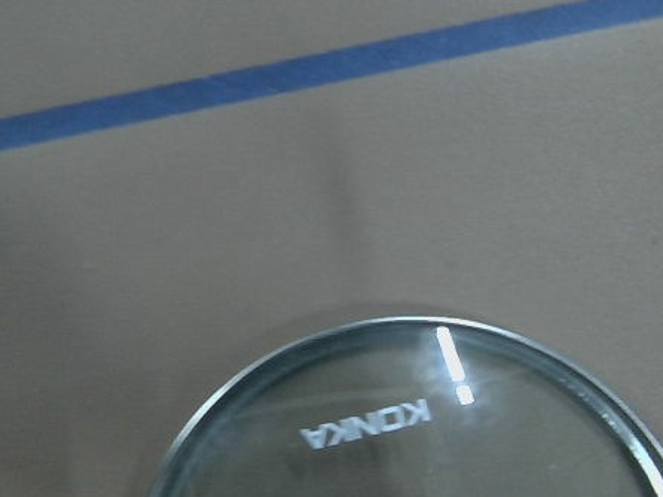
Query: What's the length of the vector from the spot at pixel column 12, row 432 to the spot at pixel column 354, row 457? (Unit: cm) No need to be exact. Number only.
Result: 11
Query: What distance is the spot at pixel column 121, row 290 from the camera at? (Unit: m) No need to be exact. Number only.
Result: 0.22
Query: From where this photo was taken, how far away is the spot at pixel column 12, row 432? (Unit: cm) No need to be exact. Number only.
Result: 21
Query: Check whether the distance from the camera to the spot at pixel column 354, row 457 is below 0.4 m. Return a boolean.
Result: true
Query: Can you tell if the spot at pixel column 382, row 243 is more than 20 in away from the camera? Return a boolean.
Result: false
